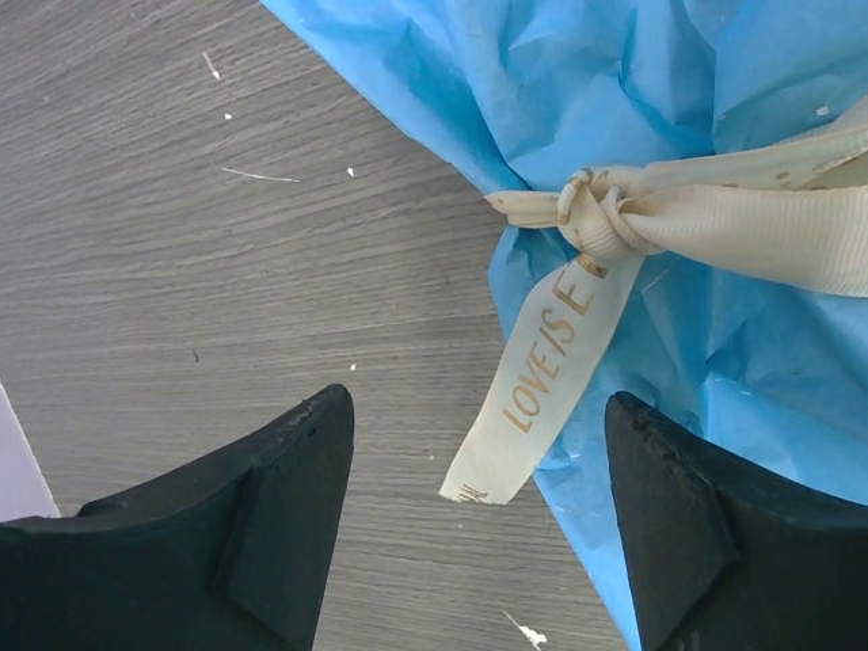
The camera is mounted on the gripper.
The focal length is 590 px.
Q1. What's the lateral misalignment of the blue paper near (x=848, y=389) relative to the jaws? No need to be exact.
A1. 7 centimeters right

